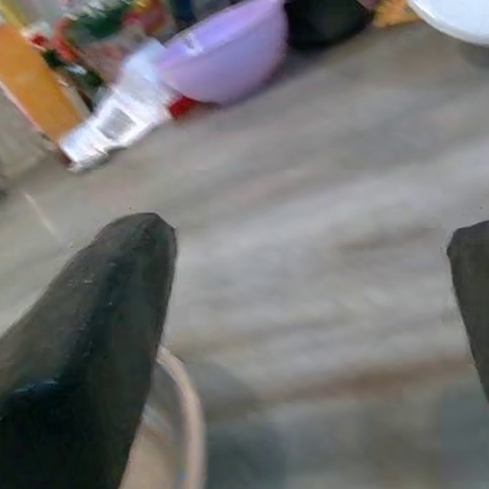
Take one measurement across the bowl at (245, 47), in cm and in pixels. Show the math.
Actual size ≈ 12.2 cm
Endpoints: (170, 85), (287, 27)
Apparent size = √((287 - 170)² + (85 - 27)²) = 131 px
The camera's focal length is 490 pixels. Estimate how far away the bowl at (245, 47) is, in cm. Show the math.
Depth = focal length × actual size / apparent size = 490 × 12.2 / 131 = 45.6 cm
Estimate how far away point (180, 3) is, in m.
0.542
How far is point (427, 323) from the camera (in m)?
0.164
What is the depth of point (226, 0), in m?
0.529
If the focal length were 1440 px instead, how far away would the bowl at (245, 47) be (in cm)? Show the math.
Depth = focal length × actual size / apparent size = 1440 × 12.2 / 131 = 134.1 cm
